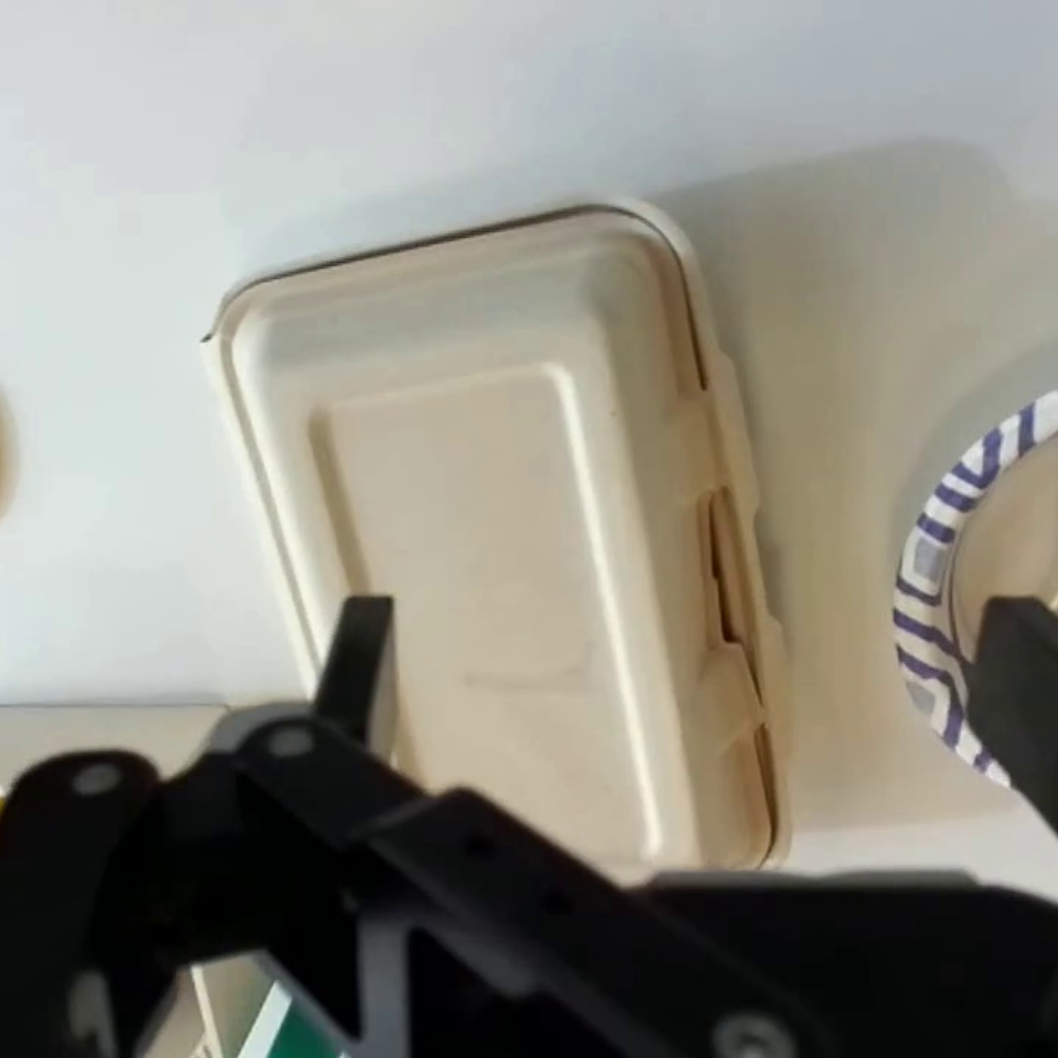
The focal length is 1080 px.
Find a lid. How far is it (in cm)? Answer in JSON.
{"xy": [492, 450], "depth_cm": 31.0}
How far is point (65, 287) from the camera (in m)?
0.395
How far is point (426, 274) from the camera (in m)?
0.313
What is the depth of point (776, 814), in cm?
36.5
